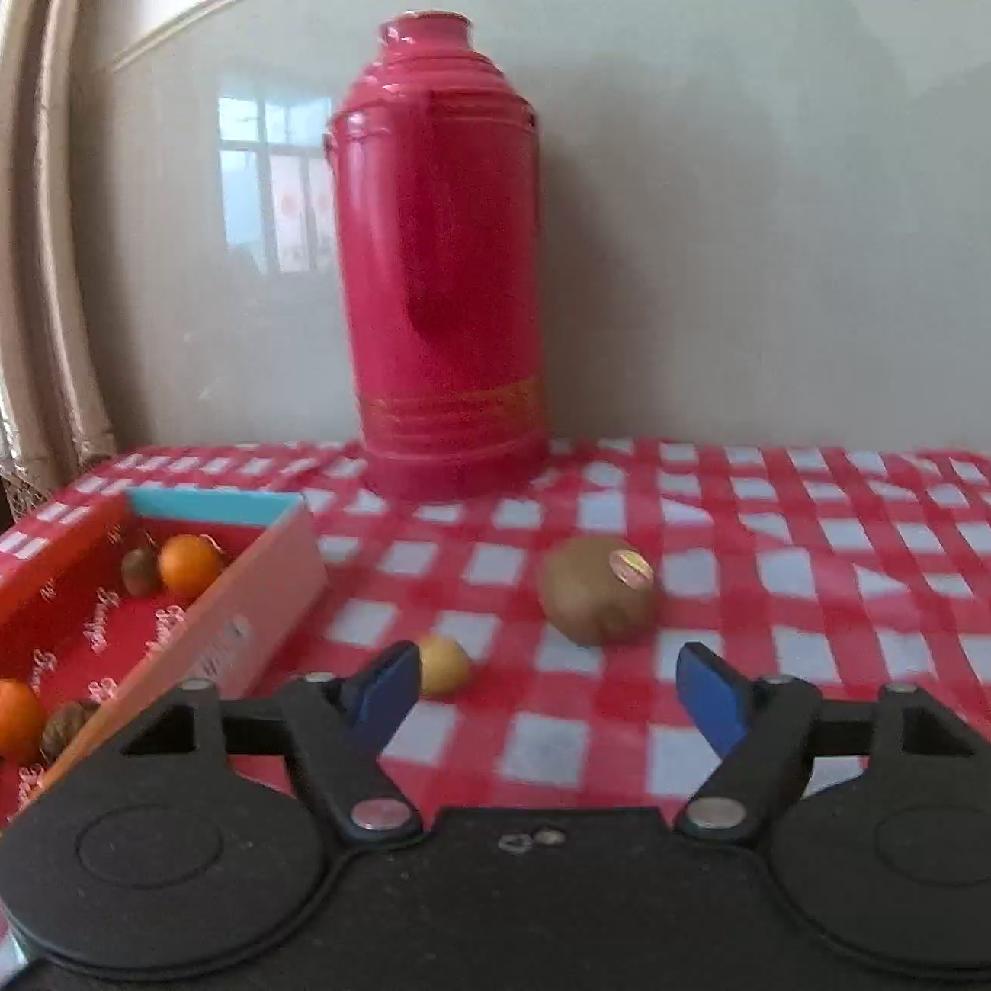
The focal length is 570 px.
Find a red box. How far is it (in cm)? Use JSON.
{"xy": [93, 633], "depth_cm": 25.4}
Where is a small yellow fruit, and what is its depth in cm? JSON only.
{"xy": [444, 665], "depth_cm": 22.4}
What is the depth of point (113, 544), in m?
0.291
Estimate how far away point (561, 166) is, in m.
0.405
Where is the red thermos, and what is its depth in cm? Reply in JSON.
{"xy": [440, 251], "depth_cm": 30.3}
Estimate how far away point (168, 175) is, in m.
0.442
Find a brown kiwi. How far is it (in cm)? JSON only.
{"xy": [598, 589], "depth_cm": 24.2}
